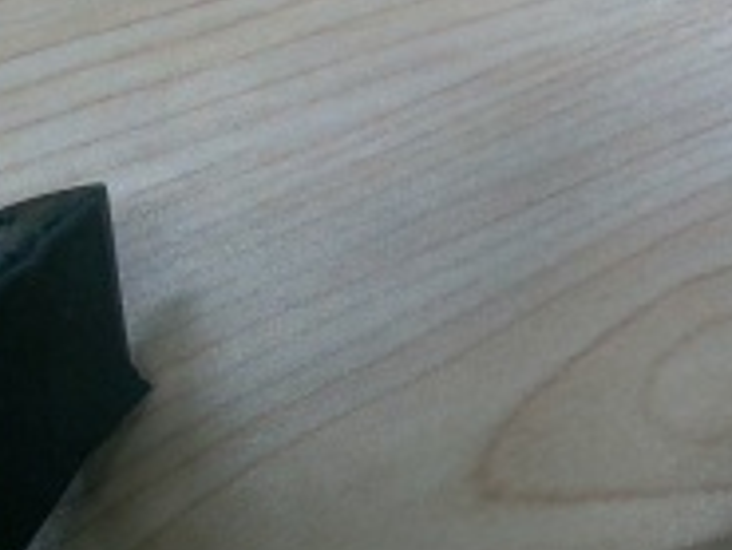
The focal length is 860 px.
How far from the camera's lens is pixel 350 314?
10.1 cm

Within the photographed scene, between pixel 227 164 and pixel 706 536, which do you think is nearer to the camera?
pixel 706 536

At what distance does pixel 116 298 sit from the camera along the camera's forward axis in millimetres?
87

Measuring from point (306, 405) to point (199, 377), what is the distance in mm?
13

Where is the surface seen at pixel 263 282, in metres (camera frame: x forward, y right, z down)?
(0.103, -0.012, 0.001)

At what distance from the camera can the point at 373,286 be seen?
0.102 m

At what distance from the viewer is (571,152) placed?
0.344 feet

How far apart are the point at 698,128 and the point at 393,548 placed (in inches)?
2.44

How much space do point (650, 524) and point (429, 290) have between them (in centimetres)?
3.5

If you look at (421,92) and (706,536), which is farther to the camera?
(421,92)

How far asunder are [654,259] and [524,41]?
0.112 feet

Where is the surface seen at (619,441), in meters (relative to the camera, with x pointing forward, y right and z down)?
(0.093, 0.028, 0.018)

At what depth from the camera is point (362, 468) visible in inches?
3.74

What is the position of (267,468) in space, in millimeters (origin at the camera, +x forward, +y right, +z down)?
(96, -10, 21)

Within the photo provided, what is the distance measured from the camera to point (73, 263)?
0.080 m

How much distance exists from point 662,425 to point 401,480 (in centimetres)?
2.9

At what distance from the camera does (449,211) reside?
104 mm

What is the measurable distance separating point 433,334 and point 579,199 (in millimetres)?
24

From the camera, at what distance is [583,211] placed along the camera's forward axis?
10.2 centimetres

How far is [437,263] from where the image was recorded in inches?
4.01
